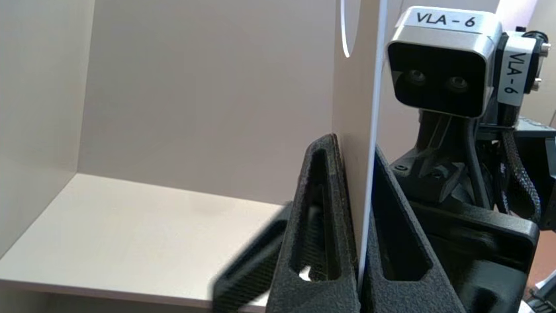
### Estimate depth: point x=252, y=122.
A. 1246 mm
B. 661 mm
A

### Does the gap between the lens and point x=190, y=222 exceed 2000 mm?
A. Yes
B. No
B

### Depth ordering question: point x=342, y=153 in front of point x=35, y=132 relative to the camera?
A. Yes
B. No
A

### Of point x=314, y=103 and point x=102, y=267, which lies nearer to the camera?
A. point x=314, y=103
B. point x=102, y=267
B

